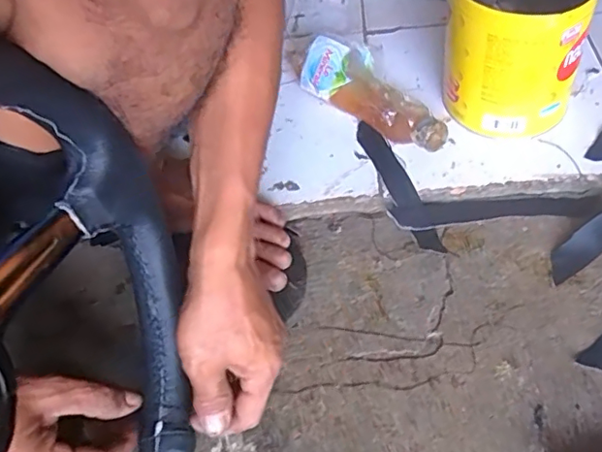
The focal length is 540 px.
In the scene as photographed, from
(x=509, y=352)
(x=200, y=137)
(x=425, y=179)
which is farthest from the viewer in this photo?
(x=425, y=179)

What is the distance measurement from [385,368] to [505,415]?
10.5 centimetres

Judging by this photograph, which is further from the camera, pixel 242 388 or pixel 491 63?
pixel 491 63

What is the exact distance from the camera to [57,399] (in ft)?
1.36

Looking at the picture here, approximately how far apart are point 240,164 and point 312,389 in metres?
0.20

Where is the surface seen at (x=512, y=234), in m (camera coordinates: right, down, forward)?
(0.214, 0.009, 0.520)

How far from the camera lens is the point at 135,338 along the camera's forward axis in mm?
532

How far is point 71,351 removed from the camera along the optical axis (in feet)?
1.70

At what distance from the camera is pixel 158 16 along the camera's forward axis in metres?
0.23

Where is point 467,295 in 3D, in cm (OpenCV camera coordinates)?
(15.6, 6.5, 48.8)

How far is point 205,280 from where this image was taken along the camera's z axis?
382mm

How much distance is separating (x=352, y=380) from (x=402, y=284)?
102 millimetres

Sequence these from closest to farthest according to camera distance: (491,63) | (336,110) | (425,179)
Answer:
(491,63) → (425,179) → (336,110)

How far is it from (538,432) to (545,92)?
0.33 m

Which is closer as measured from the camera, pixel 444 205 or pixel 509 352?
pixel 509 352

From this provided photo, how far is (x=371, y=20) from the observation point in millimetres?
753

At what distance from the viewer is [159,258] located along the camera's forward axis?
444 mm

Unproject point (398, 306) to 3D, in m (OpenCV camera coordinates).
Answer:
(0.091, 0.073, 0.493)

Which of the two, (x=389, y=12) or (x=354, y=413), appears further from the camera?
(x=389, y=12)

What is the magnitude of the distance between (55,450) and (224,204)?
192mm

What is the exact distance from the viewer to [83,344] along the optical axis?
1.713 ft

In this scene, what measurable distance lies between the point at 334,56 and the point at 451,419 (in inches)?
16.00

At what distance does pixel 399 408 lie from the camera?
17.14 inches
